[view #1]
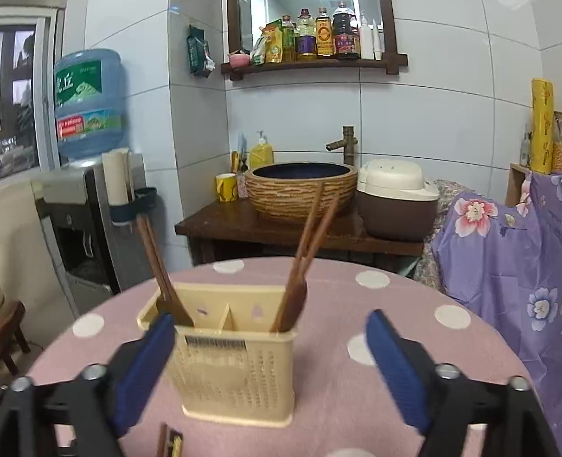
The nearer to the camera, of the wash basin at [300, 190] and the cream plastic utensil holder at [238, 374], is the cream plastic utensil holder.
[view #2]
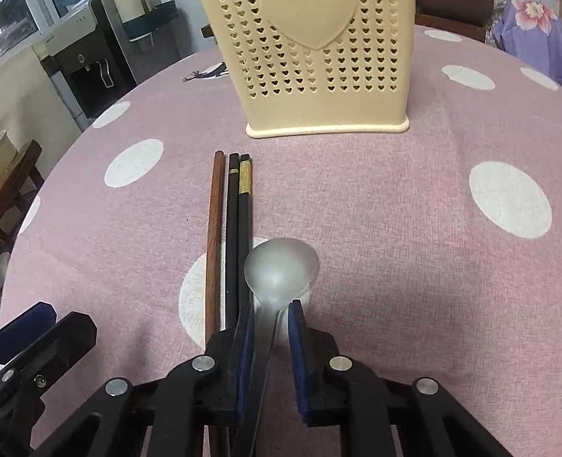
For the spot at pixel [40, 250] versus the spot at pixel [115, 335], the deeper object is the spot at pixel [40, 250].
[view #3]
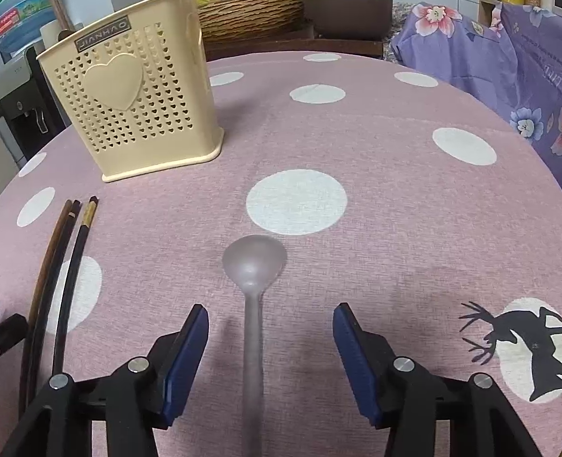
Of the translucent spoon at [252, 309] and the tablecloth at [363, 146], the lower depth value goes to the translucent spoon.
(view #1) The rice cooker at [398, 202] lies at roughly twenty-six inches from the camera.
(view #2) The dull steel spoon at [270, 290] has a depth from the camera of five inches.
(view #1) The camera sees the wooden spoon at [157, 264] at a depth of eleven inches.
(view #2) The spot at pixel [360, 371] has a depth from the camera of three inches.
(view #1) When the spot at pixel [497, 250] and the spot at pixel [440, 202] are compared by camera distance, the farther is the spot at pixel [440, 202].
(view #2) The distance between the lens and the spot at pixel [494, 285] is five inches.
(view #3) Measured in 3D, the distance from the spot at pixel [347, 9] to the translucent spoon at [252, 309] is twenty-seven inches.
